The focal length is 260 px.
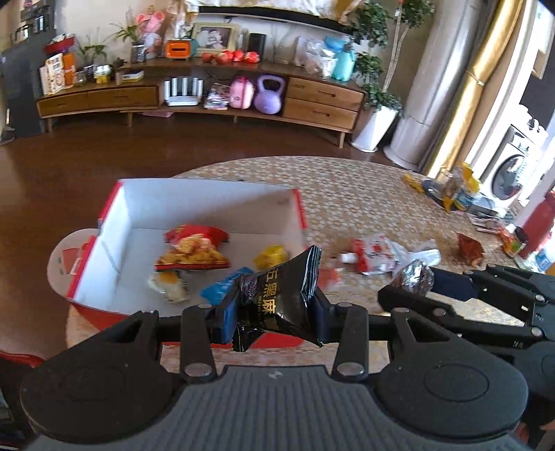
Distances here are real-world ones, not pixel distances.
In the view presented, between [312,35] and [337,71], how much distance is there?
1.219 feet

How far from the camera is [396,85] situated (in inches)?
60.93

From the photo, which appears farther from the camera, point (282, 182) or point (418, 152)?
point (418, 152)

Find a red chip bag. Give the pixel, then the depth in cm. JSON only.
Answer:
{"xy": [194, 248], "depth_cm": 33.8}

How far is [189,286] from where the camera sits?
1.177ft

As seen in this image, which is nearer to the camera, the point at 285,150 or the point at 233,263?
the point at 233,263

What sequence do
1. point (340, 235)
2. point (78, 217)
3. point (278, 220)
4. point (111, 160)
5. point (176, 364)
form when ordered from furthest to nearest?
point (111, 160) → point (78, 217) → point (340, 235) → point (278, 220) → point (176, 364)

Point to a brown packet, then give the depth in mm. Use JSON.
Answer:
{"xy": [470, 248], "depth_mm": 475}

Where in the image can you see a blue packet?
[222, 288]

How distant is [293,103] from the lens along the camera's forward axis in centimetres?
153.1

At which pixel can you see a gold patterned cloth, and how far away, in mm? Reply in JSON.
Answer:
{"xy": [364, 194], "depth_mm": 601}

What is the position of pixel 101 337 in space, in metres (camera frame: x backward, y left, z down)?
(-0.069, 0.059, 0.036)

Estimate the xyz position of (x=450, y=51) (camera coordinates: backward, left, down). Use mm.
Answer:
(-1086, -1149, -1178)

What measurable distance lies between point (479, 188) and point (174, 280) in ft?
2.67

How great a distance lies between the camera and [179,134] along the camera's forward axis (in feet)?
5.19

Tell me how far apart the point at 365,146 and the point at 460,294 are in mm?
1867

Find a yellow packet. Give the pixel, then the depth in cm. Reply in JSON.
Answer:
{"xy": [271, 257], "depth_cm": 37.6}

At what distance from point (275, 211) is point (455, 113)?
1703 mm

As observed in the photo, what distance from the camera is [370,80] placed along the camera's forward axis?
1523 millimetres

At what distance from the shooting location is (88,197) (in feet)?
3.59

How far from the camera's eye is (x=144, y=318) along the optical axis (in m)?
0.08

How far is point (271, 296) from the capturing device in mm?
130

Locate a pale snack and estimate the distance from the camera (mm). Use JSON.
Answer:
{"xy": [170, 286], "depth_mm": 322}
